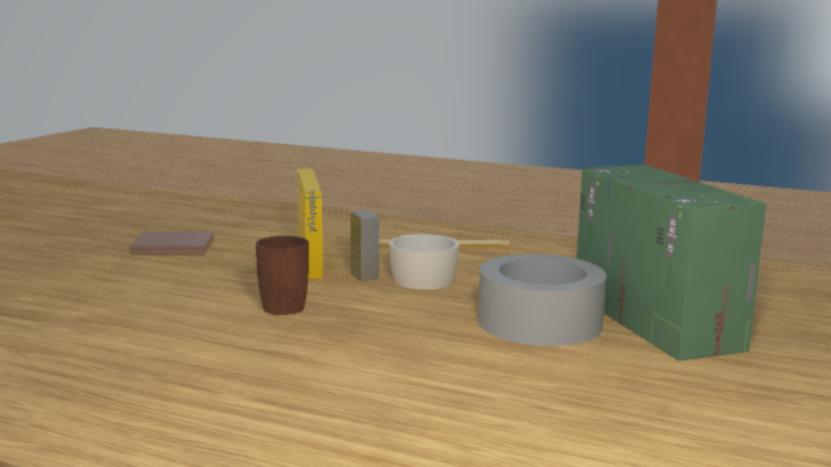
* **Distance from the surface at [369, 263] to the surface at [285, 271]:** 13.2 cm
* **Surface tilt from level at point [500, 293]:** 90 deg
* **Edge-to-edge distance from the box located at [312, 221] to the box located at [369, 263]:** 2.9 cm
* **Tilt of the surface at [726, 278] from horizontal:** 90 deg
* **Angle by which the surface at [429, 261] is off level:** 87 deg
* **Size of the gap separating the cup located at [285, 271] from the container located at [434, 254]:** 9.9 cm
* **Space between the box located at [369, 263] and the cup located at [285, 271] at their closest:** 8.2 cm
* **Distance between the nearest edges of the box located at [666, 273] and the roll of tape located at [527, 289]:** 1.2 cm
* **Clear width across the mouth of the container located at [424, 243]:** 6.2 cm
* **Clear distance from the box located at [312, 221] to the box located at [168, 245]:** 10.0 cm
